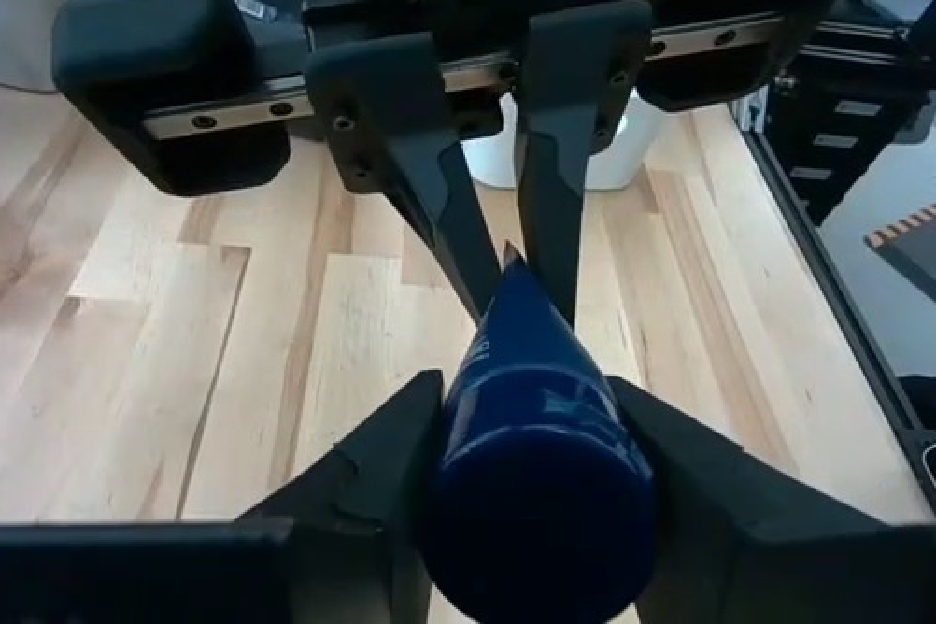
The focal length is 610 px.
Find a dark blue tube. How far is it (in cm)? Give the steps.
Position in the image: (538, 542)
Edge pixels: (445, 441), (632, 441)
Span in the image = 632 - 445 = 187 px
Actual span ≈ 2.2 cm
Depth = focal length * actual span / span in the image = 610 * 2.2 / 187 = 7.2 cm
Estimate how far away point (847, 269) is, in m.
1.662
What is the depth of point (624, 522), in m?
0.070
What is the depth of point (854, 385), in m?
0.346
